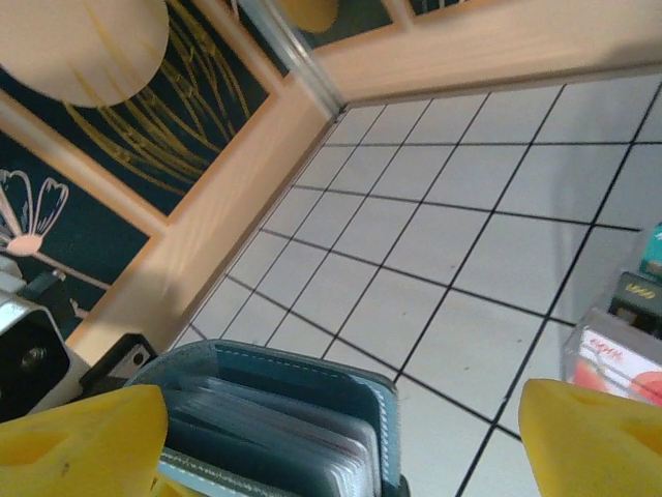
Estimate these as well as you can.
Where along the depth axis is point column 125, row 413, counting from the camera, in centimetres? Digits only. 7.9
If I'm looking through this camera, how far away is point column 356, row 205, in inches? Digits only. 23.6
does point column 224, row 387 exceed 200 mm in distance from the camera no
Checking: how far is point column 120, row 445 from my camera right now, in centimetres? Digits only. 7.7
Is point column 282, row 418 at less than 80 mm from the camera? no
